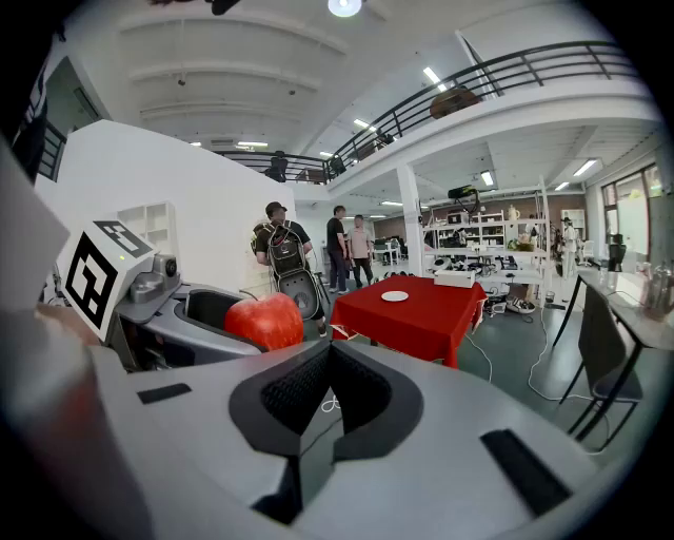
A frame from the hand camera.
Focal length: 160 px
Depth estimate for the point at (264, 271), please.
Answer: roughly 6.9 feet
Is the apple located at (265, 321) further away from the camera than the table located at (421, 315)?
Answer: no
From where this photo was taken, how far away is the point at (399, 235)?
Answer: roughly 23.3 feet
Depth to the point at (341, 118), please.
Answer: roughly 14.5 feet
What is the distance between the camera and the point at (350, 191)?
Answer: roughly 12.9 feet
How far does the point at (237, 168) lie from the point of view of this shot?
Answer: roughly 6.0 feet
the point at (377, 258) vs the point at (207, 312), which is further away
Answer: the point at (377, 258)
